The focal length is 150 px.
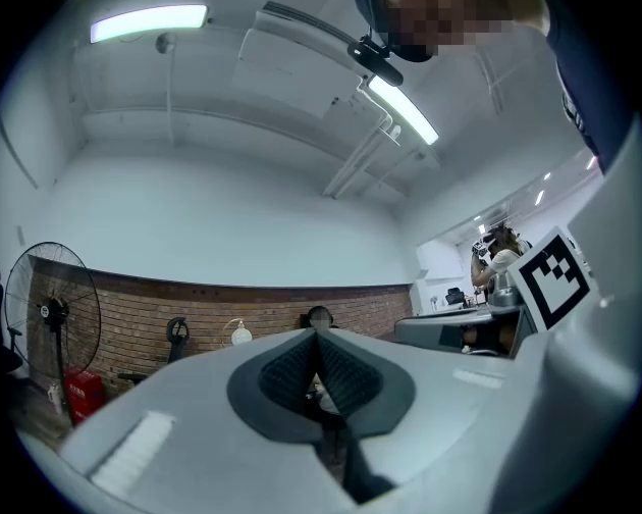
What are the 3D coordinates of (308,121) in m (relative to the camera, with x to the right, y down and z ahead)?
(-0.162, -1.762, 1.619)

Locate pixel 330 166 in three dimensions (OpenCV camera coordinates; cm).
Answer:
(15.1, -138.6, 216.1)

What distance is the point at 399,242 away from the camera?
2.950 m

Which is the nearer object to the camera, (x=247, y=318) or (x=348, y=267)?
(x=247, y=318)

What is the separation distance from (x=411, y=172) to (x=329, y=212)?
201.7 cm

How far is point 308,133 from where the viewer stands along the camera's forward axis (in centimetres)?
174.0

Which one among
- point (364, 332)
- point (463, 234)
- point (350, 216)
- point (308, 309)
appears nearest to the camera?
point (308, 309)

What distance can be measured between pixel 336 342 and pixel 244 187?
6.273 feet

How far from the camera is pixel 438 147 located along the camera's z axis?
6.666 feet

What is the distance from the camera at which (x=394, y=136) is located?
145.8cm

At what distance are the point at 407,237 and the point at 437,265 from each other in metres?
1.690

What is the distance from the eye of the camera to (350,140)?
193.9 cm

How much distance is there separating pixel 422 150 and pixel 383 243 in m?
1.614

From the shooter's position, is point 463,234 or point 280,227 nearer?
point 280,227

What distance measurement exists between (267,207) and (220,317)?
1216 millimetres

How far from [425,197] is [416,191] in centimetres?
27.0

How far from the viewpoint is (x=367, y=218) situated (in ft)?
8.511

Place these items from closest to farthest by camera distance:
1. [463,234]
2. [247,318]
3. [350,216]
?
[247,318]
[350,216]
[463,234]

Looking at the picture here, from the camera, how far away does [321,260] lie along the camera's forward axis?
1.752 meters

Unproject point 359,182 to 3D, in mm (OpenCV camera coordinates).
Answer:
(676, -1323, 2521)

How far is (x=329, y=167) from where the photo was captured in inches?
85.68

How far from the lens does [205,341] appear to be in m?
1.009

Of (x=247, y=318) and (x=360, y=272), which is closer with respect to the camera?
(x=247, y=318)
